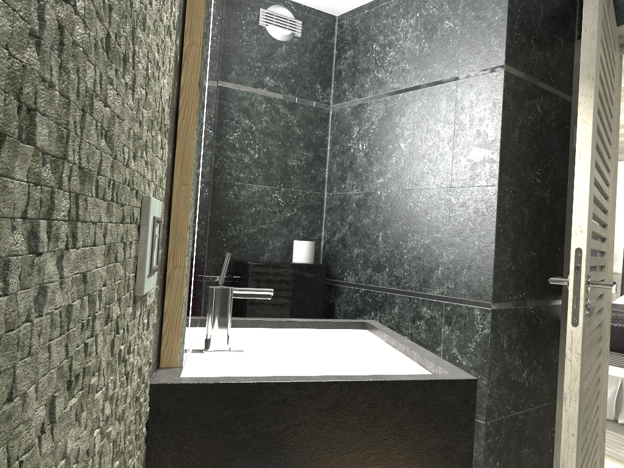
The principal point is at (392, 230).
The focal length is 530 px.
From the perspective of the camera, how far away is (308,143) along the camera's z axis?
339 centimetres

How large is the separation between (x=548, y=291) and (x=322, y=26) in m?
2.17

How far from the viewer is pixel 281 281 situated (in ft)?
9.95

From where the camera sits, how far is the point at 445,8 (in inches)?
110

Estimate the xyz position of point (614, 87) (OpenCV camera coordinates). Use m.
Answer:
(1.09, -0.70, 2.60)

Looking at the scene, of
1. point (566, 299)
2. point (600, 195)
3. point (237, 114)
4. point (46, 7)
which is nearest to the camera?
point (46, 7)

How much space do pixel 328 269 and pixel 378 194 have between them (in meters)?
0.64

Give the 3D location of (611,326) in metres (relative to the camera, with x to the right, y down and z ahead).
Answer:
(1.84, 0.81, 4.47)

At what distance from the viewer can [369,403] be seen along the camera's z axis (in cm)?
102

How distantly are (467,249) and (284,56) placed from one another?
1.70 meters

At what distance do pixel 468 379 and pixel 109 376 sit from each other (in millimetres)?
706

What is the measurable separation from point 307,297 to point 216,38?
75.0 inches

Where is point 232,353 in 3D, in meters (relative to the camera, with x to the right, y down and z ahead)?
(-0.39, 0.30, 1.30)

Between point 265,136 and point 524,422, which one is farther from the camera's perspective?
point 265,136

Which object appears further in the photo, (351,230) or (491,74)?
(351,230)

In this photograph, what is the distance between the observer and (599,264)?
7.49ft

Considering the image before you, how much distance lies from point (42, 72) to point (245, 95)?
118 inches

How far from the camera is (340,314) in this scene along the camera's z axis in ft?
10.7

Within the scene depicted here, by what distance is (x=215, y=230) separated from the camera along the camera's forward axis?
3054 millimetres

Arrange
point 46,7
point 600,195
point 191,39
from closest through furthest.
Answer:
point 46,7 < point 191,39 < point 600,195

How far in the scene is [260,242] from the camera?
321 cm

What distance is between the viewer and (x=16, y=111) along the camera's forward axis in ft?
0.91
